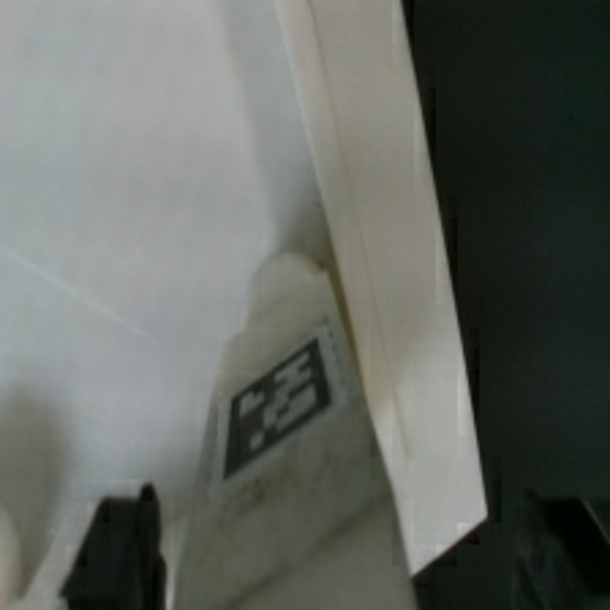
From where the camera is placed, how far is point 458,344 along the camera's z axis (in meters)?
0.121

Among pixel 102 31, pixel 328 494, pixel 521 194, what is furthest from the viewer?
pixel 521 194

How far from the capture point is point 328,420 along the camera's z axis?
71 mm

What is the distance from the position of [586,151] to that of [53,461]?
18.5 centimetres

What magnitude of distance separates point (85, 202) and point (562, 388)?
0.164m

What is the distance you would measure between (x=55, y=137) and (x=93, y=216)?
0.016m

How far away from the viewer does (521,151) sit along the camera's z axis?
0.141 metres

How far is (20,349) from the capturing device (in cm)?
13.5

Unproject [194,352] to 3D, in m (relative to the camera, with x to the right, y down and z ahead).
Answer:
(-0.037, 0.010, 0.140)

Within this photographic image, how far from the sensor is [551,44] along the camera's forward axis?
0.136m

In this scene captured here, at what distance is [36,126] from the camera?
0.409 feet

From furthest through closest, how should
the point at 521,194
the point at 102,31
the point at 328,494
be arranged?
the point at 521,194, the point at 102,31, the point at 328,494

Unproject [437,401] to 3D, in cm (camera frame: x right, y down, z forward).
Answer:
(3.6, 1.6, 12.3)

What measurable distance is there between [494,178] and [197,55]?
0.096 m

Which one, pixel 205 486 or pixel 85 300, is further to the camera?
pixel 85 300

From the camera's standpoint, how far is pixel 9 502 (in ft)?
0.467

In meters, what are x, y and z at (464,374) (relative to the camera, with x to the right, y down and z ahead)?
(0.044, 0.012, 0.122)

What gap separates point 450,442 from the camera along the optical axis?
0.125 m

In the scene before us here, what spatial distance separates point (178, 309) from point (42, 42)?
0.056m

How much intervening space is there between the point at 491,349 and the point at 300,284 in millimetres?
75

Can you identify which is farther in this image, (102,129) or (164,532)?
(164,532)

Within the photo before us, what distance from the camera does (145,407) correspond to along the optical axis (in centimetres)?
14.1

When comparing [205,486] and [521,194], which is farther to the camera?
[521,194]
